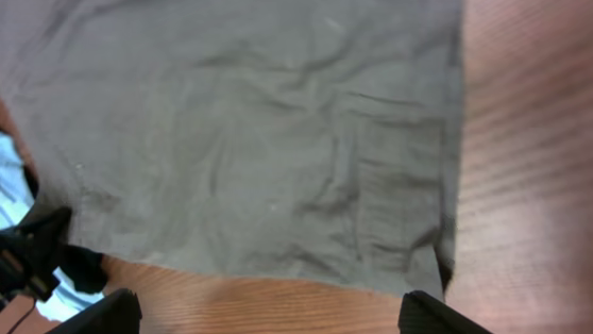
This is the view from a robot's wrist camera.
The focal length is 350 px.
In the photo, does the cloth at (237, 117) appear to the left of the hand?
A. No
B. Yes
B
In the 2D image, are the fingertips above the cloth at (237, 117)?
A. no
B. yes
A
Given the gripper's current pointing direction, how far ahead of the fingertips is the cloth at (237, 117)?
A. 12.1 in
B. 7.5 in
B
